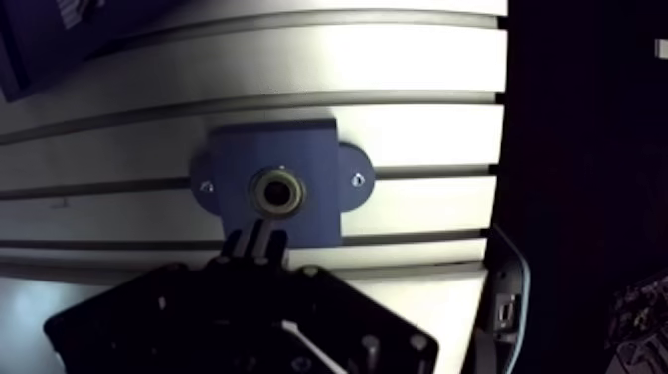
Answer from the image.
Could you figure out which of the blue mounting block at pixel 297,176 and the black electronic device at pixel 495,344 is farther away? The black electronic device.
